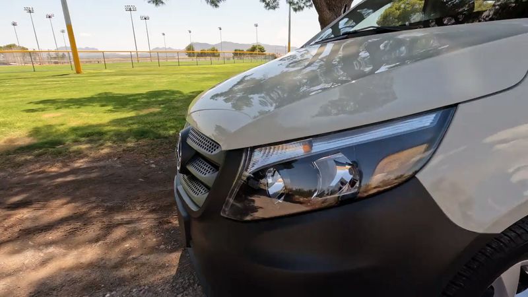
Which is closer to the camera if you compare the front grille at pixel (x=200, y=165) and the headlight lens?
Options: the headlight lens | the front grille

the headlight lens

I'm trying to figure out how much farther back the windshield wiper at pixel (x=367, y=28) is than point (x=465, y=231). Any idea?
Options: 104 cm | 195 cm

104 cm

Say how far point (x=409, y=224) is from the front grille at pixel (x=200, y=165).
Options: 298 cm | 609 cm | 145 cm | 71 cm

71 cm

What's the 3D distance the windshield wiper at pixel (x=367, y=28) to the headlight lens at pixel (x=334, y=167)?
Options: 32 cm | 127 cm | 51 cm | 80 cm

127 cm

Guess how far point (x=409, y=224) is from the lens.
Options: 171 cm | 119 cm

119 cm

